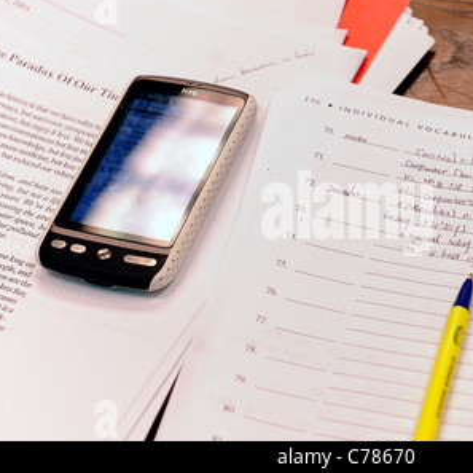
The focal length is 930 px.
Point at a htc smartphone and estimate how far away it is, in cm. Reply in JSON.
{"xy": [148, 183], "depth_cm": 45.9}
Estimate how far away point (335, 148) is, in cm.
47.0
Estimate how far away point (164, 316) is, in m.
0.439
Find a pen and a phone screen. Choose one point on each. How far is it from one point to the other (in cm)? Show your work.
Pen: at (445, 365), depth ≈ 40.7 cm
Phone screen: at (152, 166), depth ≈ 46.3 cm
Difference across the image ≈ 16.7 cm
Depth difference = 46.3 − 40.7 = 5.6 cm
Straight-line distance = √(difference across the image² + depth difference²) = √(16.7² + 5.6²) = 17.6 cm
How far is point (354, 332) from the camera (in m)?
0.425
